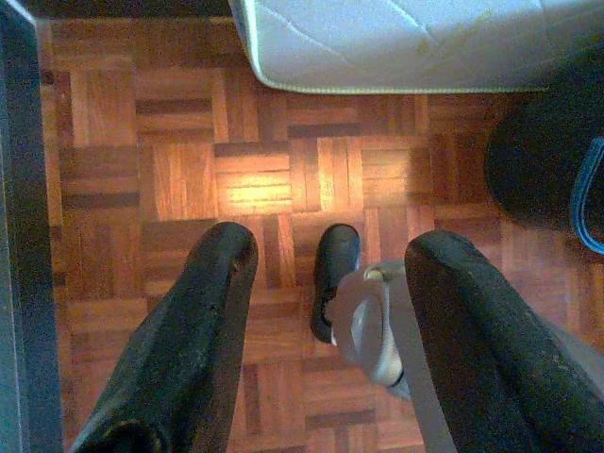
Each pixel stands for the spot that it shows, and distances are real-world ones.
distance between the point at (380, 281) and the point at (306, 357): 415 millimeters
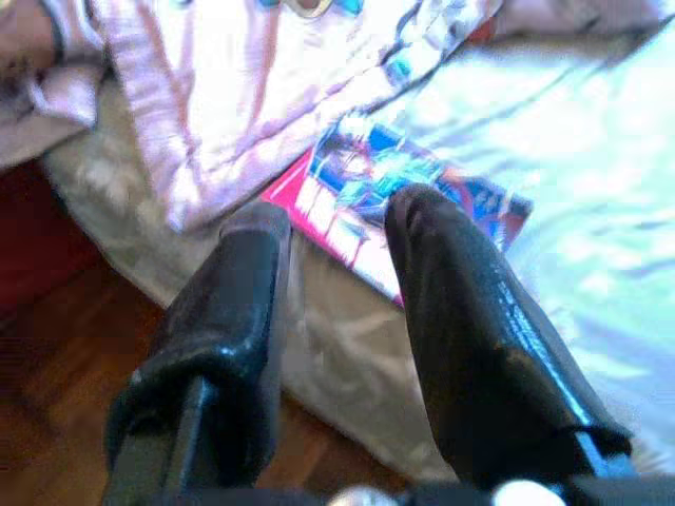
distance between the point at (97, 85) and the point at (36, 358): 573 millimeters
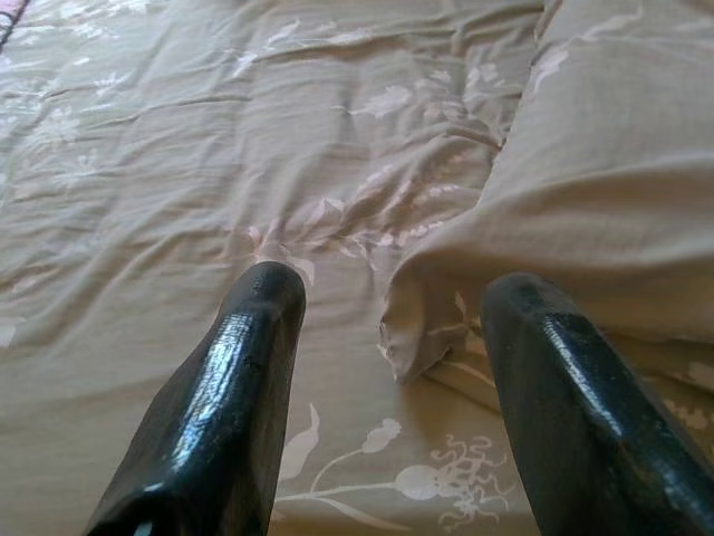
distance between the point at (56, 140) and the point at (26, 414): 370 millimeters
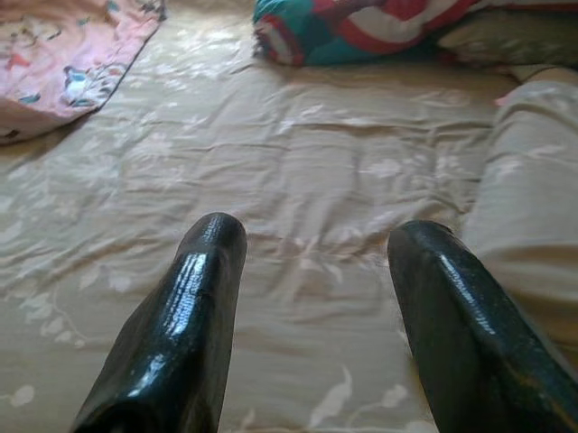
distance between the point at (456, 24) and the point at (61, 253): 933 millimeters
